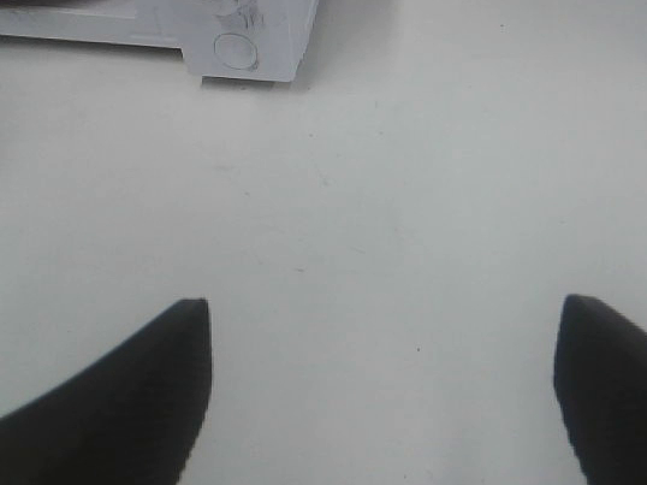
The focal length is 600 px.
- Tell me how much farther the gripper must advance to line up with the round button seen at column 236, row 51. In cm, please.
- It's 40.5 cm.
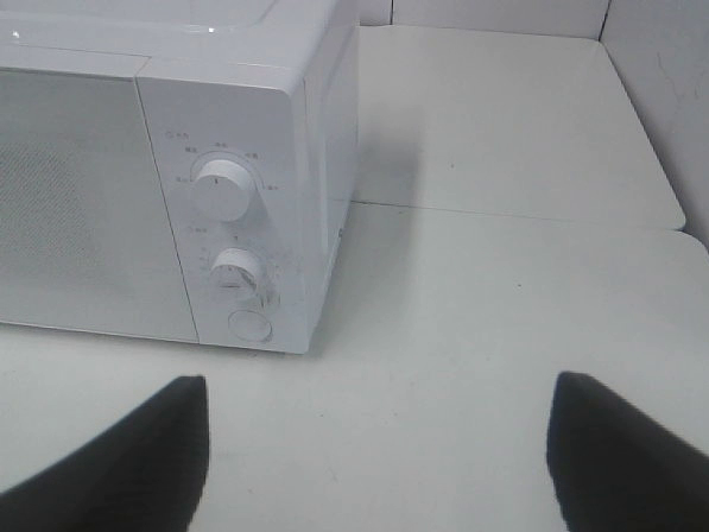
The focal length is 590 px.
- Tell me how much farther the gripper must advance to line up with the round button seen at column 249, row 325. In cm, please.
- It's 33.0 cm.
